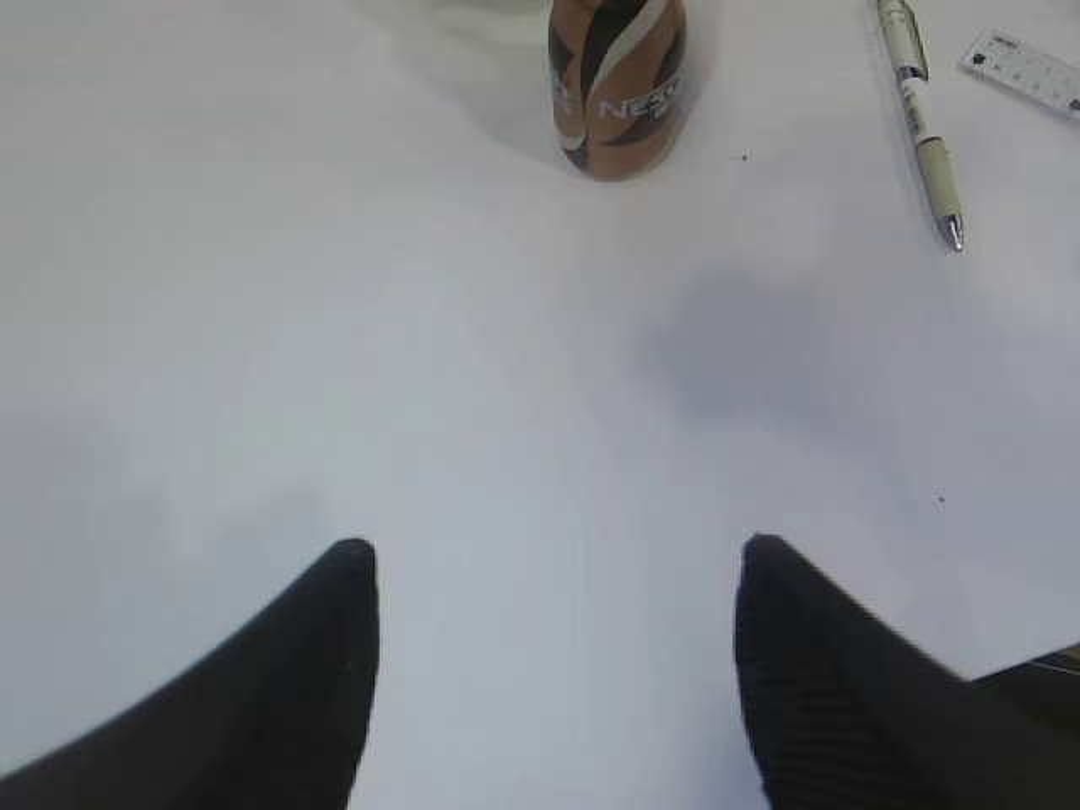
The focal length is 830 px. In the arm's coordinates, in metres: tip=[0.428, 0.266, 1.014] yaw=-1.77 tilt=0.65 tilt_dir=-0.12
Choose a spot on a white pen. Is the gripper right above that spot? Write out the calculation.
White pen: at (908, 88)
Going straight down, the gripper lands at: (583, 607)
Offset right in the image ≈ 0.155 m
Offset up in the image ≈ 0.241 m
Image right, in the arm's axes = (cos(yaw), sin(yaw)) = (cos(-1.77), sin(-1.77)) = (-0.198, -0.980)
Image up, in the arm's axes = (-sin(yaw), cos(yaw)) = (0.980, -0.198)
Move = offset right · image right + offset up · image up = 0.155 · (-0.198, -0.980) + 0.241 · (0.980, -0.198) = (0.205, -0.200) m
Goal = tip + move = (0.428, 0.266) + (0.205, -0.200) = (0.633, 0.066) m
Length of the move = √(0.205² + (-0.200)²) = 0.286 m
Lined up (within 0.02 m)? 0.286 ≥ 0.02, so no
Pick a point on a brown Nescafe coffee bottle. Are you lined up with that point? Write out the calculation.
Brown Nescafe coffee bottle: at (616, 51)
Going straight down, the gripper lands at: (583, 607)
Offset right in the image ≈ 0.014 m
Offset up in the image ≈ 0.197 m
Image right, in the arm's axes = (cos(yaw), sin(yaw)) = (cos(-1.77), sin(-1.77)) = (-0.198, -0.980)
Image up, in the arm's axes = (-sin(yaw), cos(yaw)) = (0.980, -0.198)
Move = offset right · image right + offset up · image up = 0.014 · (-0.198, -0.980) + 0.197 · (0.980, -0.198) = (0.190, -0.053) m
Goal = tip + move = (0.428, 0.266) + (0.190, -0.053) = (0.618, 0.213) m
Length of the move = √(0.190² + (-0.053)²) = 0.197 m
Lined up (within 0.02 m)? 0.197 ≥ 0.02, so no
